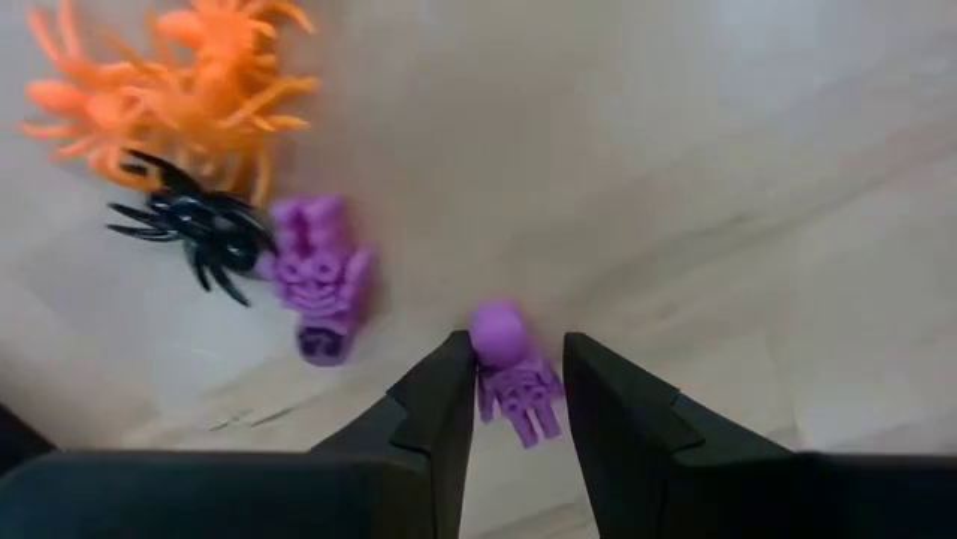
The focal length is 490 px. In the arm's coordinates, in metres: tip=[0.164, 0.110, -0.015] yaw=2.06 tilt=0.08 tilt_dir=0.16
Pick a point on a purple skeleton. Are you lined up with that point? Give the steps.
Purple skeleton: pixel (512, 376)
Spot straight below the gripper: (526, 358)
Error right in the image: about -0.004 m
Error up in the image: about 0.002 m
Image right, in the arm's axes = (cos(yaw), sin(yaw)) = (cos(2.06), sin(2.06)) = (-0.470, 0.883)
Image up, in the arm's axes = (-sin(yaw), cos(yaw)) = (-0.883, -0.470)
Move = error right * image right + error up * image up = -0.004 * (-0.470, 0.883) + 0.002 * (-0.883, -0.470) = (0.000, -0.004) m
Target = tip + move = (0.164, 0.110) + (0.000, -0.004) = (0.164, 0.106) m
Distance to move = sqrt(0.000^2 + (-0.004)^2) = 0.004 m
Lined up (within 0.02 m)? 0.004 < 0.02, so yes
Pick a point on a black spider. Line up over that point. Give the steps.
Black spider: pixel (199, 235)
Spot straight below the gripper: (526, 358)
Error right in the image: about -0.062 m
Error up in the image: about 0.032 m
Image right, in the arm's axes = (cos(yaw), sin(yaw)) = (cos(2.06), sin(2.06)) = (-0.470, 0.883)
Image up, in the arm's axes = (-sin(yaw), cos(yaw)) = (-0.883, -0.470)
Move = error right * image right + error up * image up = -0.062 * (-0.470, 0.883) + 0.032 * (-0.883, -0.470) = (0.001, -0.070) m
Target = tip + move = (0.164, 0.110) + (0.001, -0.070) = (0.165, 0.040) m
Distance to move = sqrt(0.001^2 + (-0.070)^2) = 0.070 m
Lined up before moving (within 0.02 m)? 0.070 >= 0.02, so no
